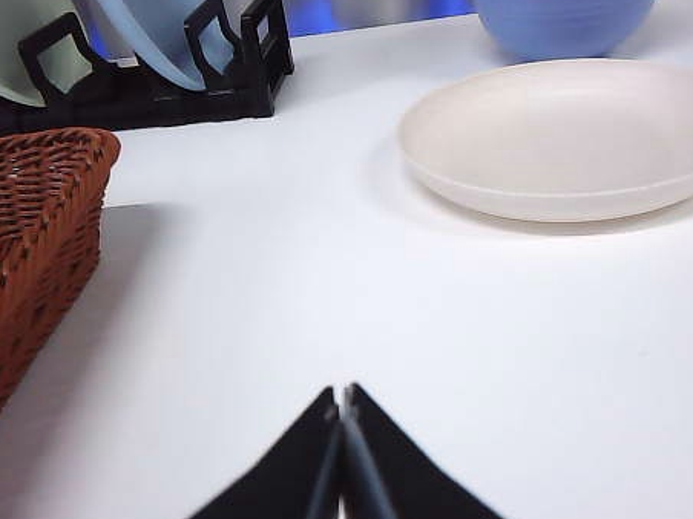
Which of these is closer to the viewer: point <655, 110> or point <42, 118>? Reply in plain English.
Of point <655, 110> and point <42, 118>, the lower depth value goes to point <655, 110>.

How distant is point <141, 166> from point <655, 110>, in cm? Reply in plain English.
distance from point <655, 110> to point <141, 166> is roughly 36.5 centimeters

Of point <54, 418> and point <141, 166>, which has the smaller depth? Reply in plain English.
Comparing point <54, 418> and point <141, 166>, the smaller distance from the camera belongs to point <54, 418>.

How far would I have to move to get from point <42, 118> to point <345, 492> in a straight line, in cm? Reply in plain English.
Point <42, 118> and point <345, 492> are 57.6 centimeters apart.

Work out how far point <345, 492> is from the camera's viewpoint. (in cm) Reply in plain English.
In this image, the depth of point <345, 492> is roughly 11.5 centimeters.

Is point <336, 437> nearer than 20 centimeters to the camera or not? Answer yes or no.
yes

Say whether point <397, 132> is located less than 70 centimeters from the camera that shot this. Answer yes or no.
yes

